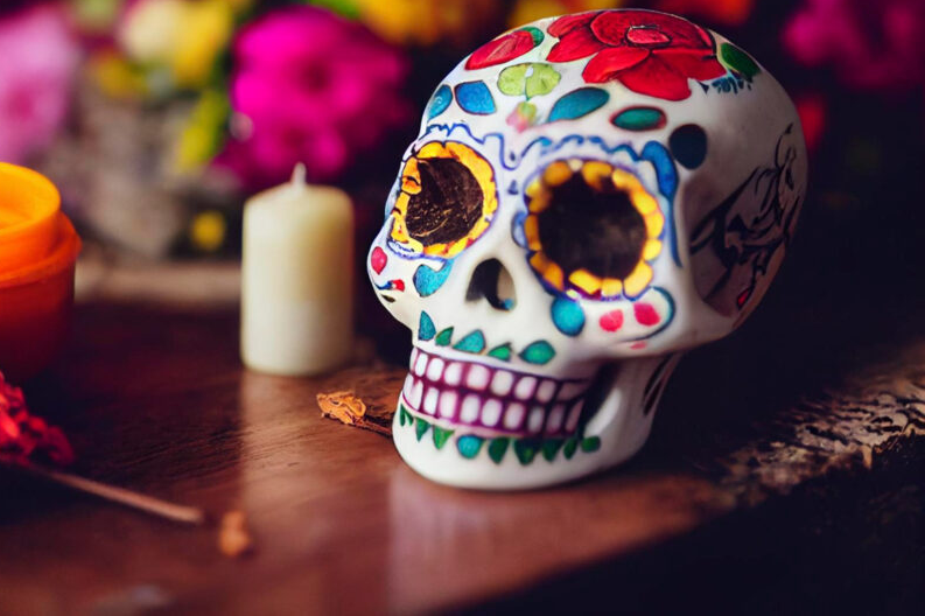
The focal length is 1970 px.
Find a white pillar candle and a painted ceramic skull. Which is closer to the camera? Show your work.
White pillar candle: pixel (295, 279), depth: about 57.2 cm
Painted ceramic skull: pixel (576, 239), depth: about 48.9 cm
Depths: 48.9 < 57.2
Closer: painted ceramic skull
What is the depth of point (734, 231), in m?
0.491
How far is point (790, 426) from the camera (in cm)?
53.1
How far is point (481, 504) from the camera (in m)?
0.491
